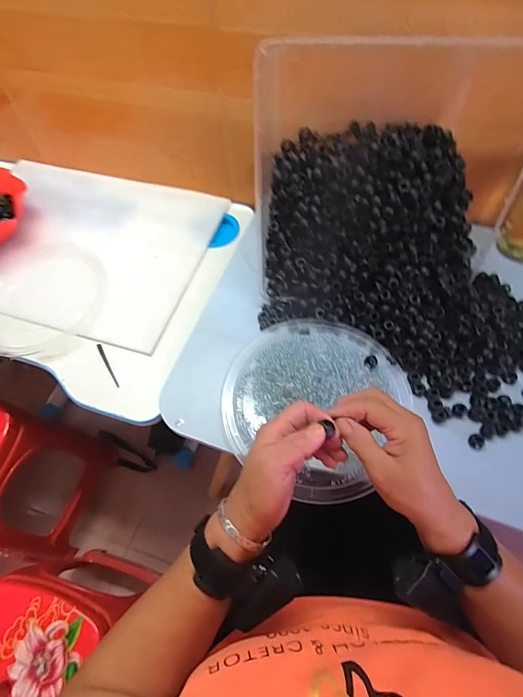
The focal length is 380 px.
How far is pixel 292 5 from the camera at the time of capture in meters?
0.490

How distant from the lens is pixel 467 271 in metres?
0.523

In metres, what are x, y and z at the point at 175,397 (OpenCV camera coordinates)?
(-0.113, 0.065, 0.499)

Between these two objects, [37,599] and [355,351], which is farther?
[37,599]

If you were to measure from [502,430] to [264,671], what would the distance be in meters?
0.372

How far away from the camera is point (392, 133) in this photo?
1.711 feet

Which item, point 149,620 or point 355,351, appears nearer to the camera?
point 149,620

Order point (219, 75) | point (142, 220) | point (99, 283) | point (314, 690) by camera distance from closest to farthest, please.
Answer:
point (314, 690) → point (219, 75) → point (99, 283) → point (142, 220)

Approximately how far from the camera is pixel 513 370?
496 mm

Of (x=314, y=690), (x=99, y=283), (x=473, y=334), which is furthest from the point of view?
(x=99, y=283)

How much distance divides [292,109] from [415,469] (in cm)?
47.3

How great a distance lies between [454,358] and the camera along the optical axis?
505mm

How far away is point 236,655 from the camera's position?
0.273 m

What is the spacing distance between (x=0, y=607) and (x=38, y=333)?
0.471m

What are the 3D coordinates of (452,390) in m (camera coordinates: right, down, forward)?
(0.248, 0.055, 0.493)

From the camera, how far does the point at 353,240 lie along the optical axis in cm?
52.4

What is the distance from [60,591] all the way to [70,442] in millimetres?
575

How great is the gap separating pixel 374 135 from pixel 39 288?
0.609 metres

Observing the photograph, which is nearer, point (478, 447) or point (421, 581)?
point (421, 581)

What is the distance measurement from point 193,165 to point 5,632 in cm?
89.0

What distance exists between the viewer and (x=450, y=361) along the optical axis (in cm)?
50.7

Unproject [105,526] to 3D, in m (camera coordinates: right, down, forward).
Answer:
(-0.453, 0.515, 1.101)

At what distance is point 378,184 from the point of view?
0.512m
